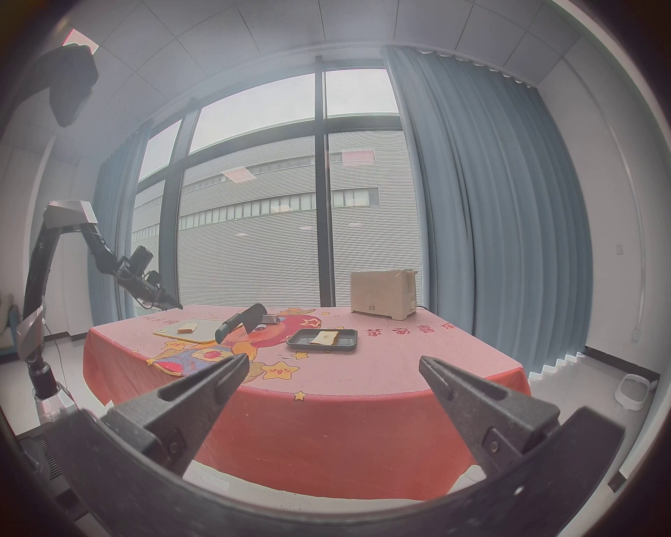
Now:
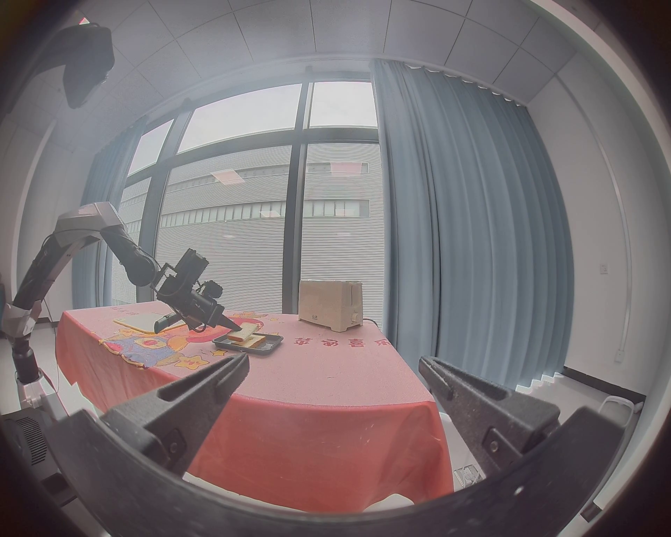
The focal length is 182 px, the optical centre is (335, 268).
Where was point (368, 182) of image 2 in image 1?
[394, 169]
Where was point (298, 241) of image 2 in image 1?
[330, 233]
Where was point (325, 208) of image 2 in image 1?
[354, 197]
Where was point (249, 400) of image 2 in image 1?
[377, 401]
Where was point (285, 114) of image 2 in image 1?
[294, 106]
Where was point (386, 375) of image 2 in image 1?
[474, 353]
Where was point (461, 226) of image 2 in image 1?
[490, 209]
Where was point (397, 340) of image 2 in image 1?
hidden
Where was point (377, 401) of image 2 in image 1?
[485, 374]
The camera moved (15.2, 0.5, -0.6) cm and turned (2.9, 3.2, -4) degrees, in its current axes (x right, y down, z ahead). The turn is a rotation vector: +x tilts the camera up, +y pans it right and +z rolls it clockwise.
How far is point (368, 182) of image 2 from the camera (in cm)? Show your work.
Same point in image 1: (394, 169)
Lens distortion: too large to triangulate
Estimated depth ≈ 113.6 cm
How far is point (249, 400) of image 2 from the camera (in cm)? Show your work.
Same point in image 1: (377, 401)
Lens distortion: too large to triangulate
Estimated depth ≈ 20.6 cm
